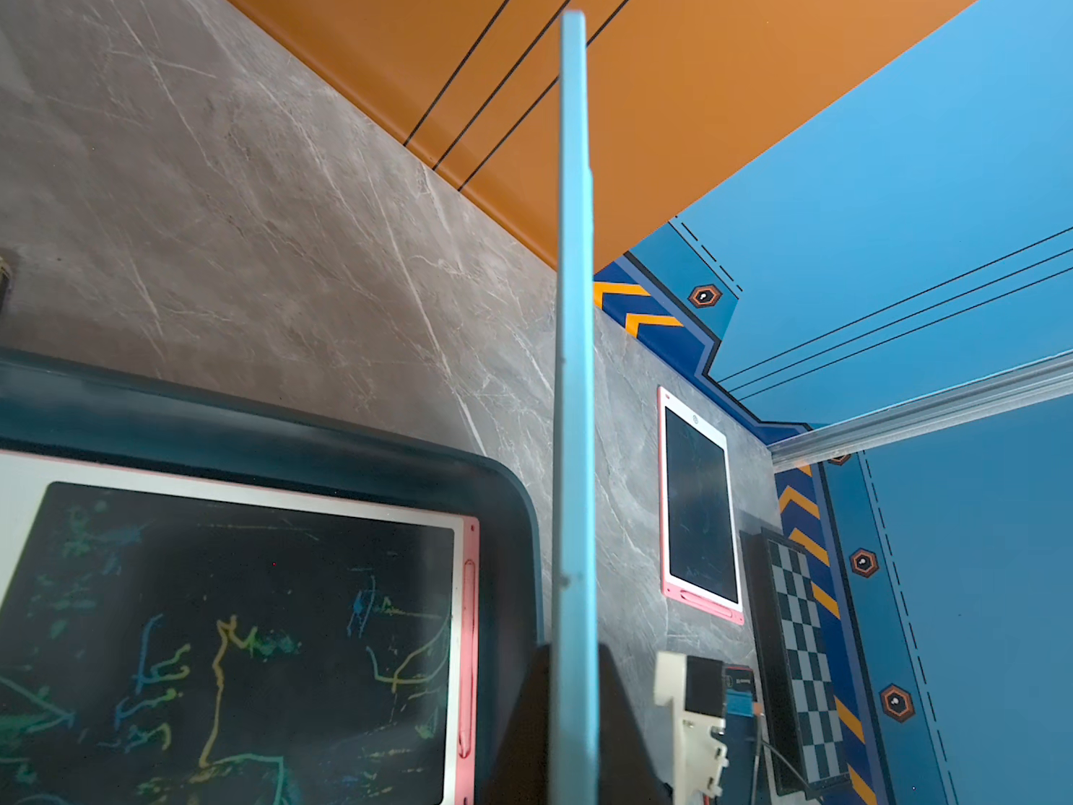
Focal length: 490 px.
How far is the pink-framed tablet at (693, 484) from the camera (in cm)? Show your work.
Real size: about 28.1 cm
Endpoints: (687, 406), (703, 610)
Apparent size = sqrt((703 - 687)^2 + (610 - 406)^2) = 205 px
Distance = focal length * real size / apparent size = 490 * 28.1 / 205 = 67.2 cm
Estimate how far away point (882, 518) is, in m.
0.85
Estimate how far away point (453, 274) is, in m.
0.51
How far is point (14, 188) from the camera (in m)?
0.28
